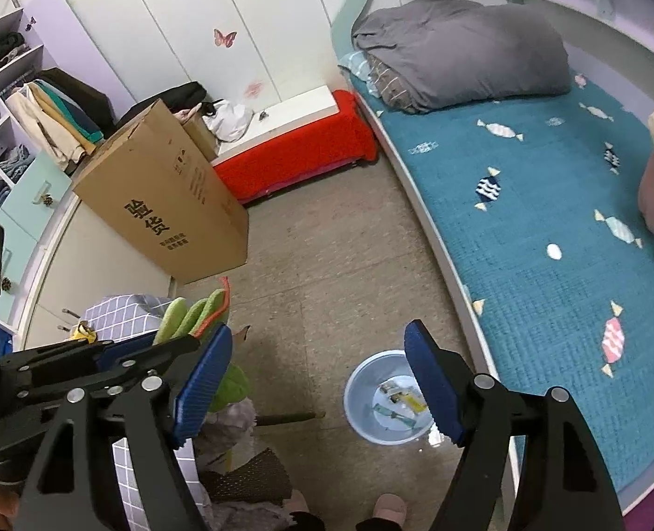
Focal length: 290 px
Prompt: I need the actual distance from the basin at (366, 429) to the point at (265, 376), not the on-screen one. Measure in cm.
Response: 51.7 cm

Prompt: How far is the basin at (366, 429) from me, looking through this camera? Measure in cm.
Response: 65.6 cm

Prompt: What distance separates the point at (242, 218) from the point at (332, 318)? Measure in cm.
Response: 75.2 cm

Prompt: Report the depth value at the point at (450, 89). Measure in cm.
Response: 77.9 cm

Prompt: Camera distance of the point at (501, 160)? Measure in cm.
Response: 68.3 cm

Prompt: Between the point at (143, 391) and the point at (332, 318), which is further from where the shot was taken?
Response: the point at (332, 318)

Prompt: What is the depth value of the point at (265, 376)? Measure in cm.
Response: 104.3 cm

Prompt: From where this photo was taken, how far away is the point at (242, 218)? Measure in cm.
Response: 146.5 cm

